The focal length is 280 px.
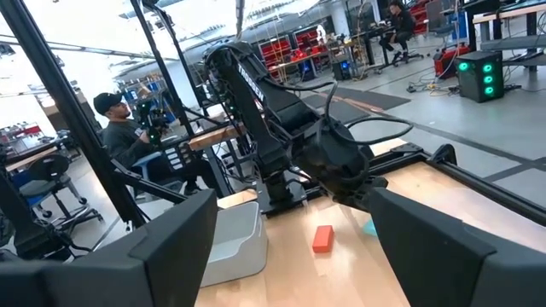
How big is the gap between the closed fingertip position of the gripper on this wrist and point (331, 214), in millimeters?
531

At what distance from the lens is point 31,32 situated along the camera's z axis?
0.545 meters

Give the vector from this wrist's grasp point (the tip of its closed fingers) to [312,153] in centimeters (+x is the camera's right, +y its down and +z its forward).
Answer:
(5.4, -1.4, 32.9)

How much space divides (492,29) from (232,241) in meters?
4.256

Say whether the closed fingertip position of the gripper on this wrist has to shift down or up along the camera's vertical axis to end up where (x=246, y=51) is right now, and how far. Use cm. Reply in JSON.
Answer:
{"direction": "up", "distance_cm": 21.4}

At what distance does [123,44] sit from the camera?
4.305m

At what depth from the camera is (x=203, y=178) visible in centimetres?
210.9

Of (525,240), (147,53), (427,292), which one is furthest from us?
(147,53)

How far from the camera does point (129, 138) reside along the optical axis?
81.55 inches

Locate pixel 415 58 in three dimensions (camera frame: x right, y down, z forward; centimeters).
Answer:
(315.8, -203.7, 604.5)

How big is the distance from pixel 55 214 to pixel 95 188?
52.0cm

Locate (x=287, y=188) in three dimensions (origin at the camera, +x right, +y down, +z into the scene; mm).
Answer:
(41, 95, 708)

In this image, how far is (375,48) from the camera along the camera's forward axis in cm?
603.4

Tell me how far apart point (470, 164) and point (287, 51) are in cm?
411.1

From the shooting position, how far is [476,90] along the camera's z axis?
3062mm

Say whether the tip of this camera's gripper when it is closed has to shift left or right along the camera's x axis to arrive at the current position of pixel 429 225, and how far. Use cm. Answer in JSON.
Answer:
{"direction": "right", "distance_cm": 3.2}

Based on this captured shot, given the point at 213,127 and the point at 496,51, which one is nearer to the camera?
the point at 213,127

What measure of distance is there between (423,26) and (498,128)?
4139 millimetres

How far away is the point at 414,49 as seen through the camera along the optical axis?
5958 mm

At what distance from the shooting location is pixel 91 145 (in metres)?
0.608

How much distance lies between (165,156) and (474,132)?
268.7cm

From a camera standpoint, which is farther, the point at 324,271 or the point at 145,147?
the point at 145,147

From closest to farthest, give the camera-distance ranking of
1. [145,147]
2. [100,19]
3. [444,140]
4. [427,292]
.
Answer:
[427,292] → [145,147] → [444,140] → [100,19]

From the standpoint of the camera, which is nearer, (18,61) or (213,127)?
(213,127)

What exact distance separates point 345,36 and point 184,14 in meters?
3.090

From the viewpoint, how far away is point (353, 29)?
556.5cm

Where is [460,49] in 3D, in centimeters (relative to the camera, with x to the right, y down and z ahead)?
(260.3, -139.3, 377.4)
